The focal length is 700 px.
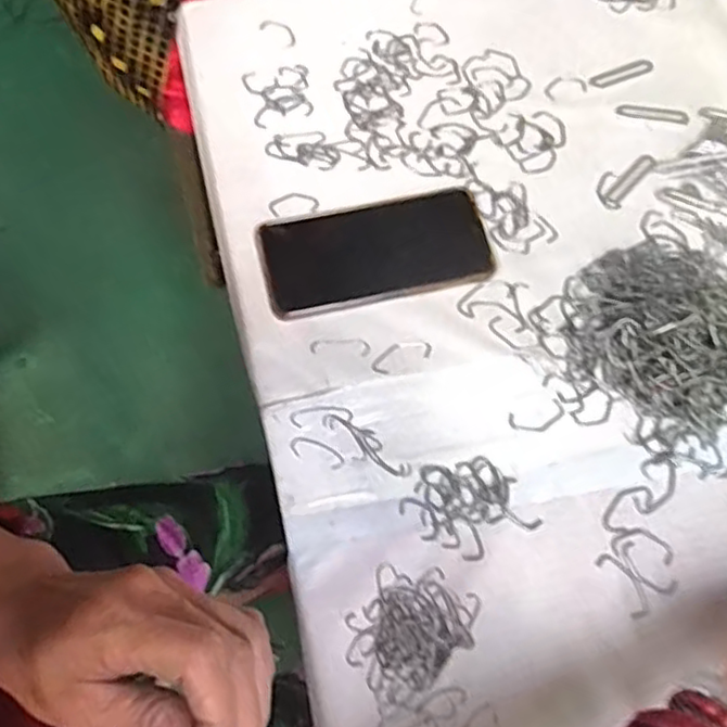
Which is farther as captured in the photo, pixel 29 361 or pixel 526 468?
pixel 29 361

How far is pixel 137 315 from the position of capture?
1.353 meters

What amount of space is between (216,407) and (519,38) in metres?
0.883

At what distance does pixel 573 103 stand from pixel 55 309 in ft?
3.692

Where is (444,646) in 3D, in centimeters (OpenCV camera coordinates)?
(4.9, 17.4, 43.7)

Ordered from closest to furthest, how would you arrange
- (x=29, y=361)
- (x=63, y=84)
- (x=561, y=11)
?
(x=561, y=11), (x=29, y=361), (x=63, y=84)

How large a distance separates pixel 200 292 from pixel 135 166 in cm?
29.8

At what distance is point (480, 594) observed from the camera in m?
0.455

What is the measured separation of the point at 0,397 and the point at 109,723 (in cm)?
119.4

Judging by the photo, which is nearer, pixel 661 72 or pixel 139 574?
pixel 139 574

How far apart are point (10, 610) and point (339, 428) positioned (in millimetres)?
249

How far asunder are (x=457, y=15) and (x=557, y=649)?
1.663 ft

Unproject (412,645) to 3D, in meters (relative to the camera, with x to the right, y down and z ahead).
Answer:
(0.030, 0.175, 0.439)

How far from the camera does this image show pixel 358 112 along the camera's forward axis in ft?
1.862

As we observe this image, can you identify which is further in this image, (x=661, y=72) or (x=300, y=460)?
(x=661, y=72)

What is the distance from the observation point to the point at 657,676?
0.446m

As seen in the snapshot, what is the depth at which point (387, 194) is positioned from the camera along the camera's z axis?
1.778 feet

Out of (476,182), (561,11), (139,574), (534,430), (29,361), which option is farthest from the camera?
(29,361)

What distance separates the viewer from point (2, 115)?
4.777 feet

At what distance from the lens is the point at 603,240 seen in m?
0.547

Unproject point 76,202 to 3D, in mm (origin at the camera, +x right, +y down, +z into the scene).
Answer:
(-583, -327, 1385)

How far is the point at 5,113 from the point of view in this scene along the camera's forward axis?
4.782ft

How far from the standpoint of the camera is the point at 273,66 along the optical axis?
1.884 ft
